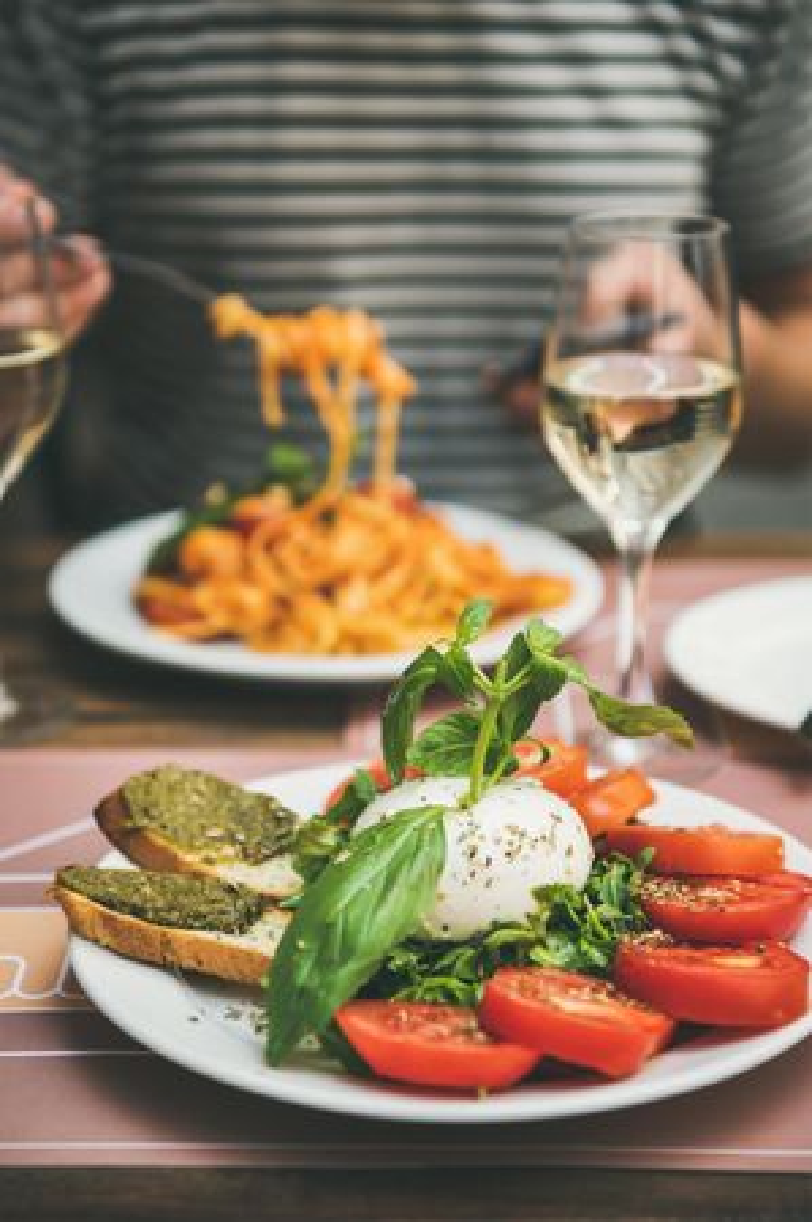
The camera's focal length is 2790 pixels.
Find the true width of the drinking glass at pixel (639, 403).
roughly 7.8cm
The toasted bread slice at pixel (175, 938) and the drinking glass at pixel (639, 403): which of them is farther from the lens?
The drinking glass lies farther out.
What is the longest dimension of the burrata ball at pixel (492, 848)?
Estimated 7.4cm.
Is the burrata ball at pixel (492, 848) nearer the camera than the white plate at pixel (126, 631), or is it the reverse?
It's the burrata ball.
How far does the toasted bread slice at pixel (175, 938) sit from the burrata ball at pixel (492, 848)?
Close to 10.3cm.
